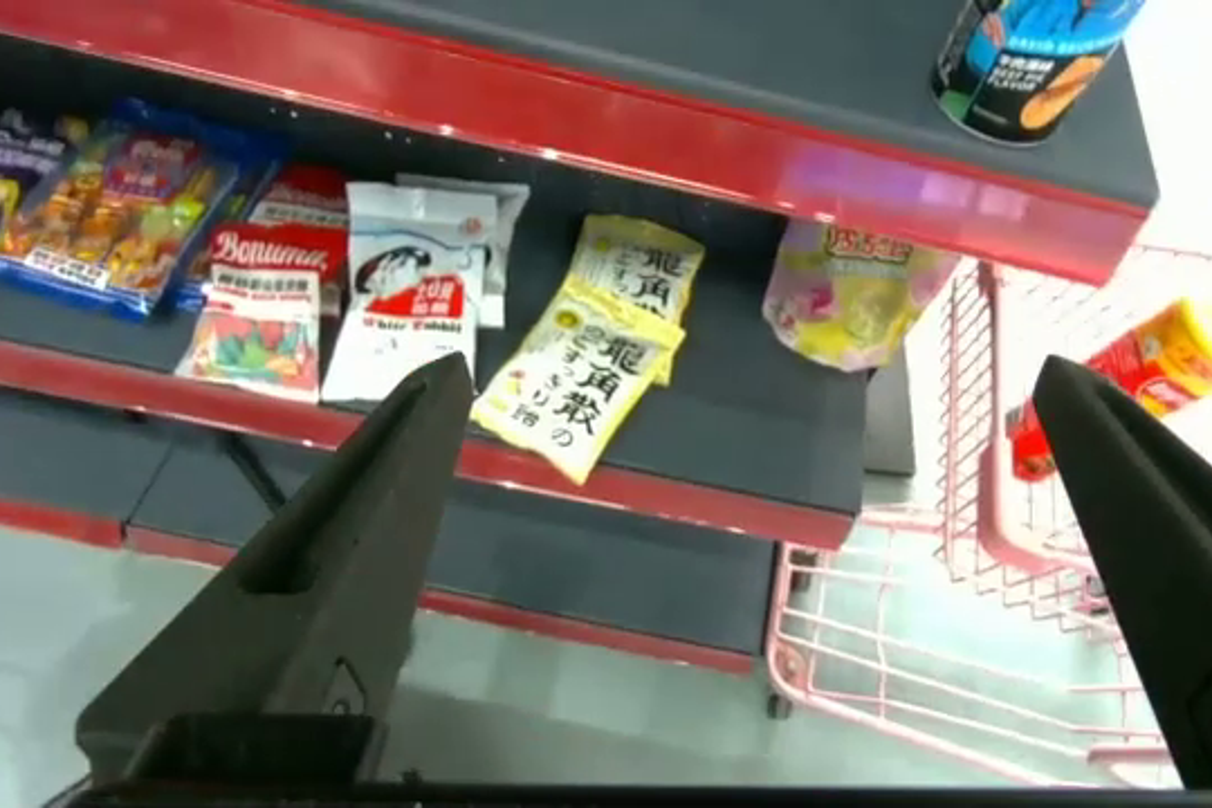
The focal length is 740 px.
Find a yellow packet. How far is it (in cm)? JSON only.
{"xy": [595, 349], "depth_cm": 70.3}
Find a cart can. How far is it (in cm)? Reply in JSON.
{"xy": [1145, 357], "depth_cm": 49.6}
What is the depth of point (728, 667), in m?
1.033
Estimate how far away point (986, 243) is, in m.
0.348
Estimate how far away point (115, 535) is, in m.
0.980
